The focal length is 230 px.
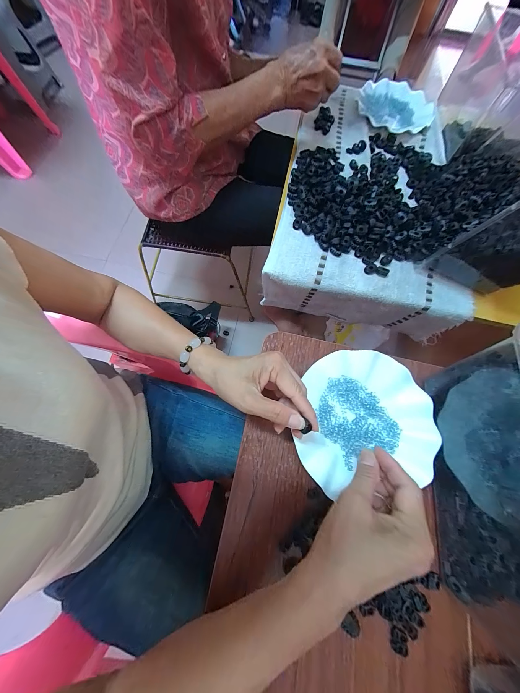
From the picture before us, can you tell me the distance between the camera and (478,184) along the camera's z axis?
0.42 m

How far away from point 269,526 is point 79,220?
1810 mm

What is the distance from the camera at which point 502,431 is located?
0.27 m

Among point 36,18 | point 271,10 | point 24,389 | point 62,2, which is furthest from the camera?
point 271,10

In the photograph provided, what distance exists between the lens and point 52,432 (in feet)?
0.64

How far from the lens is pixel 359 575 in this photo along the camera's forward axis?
17.2 cm

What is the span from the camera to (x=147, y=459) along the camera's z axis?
0.35 meters

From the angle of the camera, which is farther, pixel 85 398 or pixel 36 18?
pixel 36 18

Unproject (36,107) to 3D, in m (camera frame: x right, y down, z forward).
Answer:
(-0.937, -1.002, 0.955)

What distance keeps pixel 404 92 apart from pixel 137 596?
3.580 ft

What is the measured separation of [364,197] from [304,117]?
265mm

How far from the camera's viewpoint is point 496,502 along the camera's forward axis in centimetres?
26.3

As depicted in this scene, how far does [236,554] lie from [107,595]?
0.786 feet

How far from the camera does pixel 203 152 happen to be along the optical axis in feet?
1.42

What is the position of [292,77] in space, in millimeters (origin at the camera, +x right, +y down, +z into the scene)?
(54, -446, 378)

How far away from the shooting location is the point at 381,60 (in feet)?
3.83

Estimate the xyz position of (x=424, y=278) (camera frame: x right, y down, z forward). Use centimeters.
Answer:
(30.2, -12.5, 41.8)

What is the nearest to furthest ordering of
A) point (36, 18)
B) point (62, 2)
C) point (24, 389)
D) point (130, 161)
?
point (24, 389), point (62, 2), point (130, 161), point (36, 18)

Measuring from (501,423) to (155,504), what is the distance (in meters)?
0.50

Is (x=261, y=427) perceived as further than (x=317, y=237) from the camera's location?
No

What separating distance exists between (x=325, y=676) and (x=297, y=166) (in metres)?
0.74

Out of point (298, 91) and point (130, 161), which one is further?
point (130, 161)

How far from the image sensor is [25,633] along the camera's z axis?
0.989 ft
